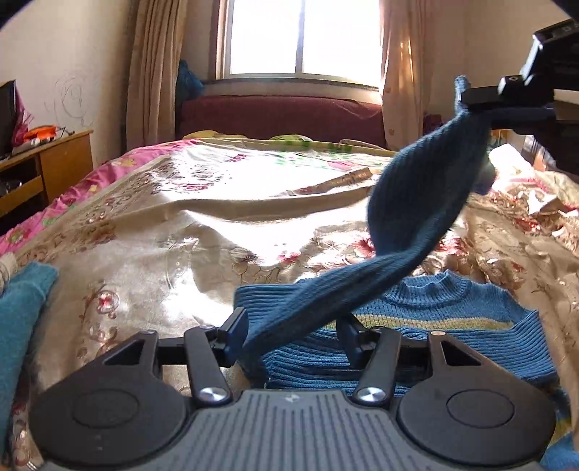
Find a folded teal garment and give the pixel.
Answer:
(18, 311)

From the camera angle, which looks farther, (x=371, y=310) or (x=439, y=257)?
(x=439, y=257)

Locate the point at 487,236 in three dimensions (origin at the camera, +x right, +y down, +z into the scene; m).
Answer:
(0.434, -0.034, 0.481)

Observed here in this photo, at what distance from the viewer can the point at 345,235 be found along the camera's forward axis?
43.7 cm

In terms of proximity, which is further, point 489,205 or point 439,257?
point 489,205

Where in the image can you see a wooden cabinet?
(47, 163)

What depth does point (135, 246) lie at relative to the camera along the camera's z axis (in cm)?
34.6

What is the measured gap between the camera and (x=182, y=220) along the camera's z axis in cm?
40.5

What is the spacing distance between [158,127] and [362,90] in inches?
65.48

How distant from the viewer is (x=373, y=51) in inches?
68.37

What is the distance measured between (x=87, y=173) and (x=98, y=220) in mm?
966

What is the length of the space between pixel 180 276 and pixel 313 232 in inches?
8.70

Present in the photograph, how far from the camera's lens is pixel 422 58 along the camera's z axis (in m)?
1.494

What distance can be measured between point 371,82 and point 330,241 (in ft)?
6.800

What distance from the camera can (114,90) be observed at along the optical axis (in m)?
1.559

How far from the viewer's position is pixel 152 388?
5.6cm

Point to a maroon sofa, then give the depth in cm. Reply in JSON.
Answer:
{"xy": [282, 116], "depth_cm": 183.3}

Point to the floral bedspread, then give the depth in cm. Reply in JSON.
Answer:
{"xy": [181, 217], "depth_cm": 41.3}

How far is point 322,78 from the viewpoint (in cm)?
185.3

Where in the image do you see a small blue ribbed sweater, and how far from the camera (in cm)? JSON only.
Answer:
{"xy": [434, 311], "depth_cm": 27.5}

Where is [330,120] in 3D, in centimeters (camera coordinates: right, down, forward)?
(29.2, -96.5, 181.6)

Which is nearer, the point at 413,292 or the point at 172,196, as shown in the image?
the point at 413,292
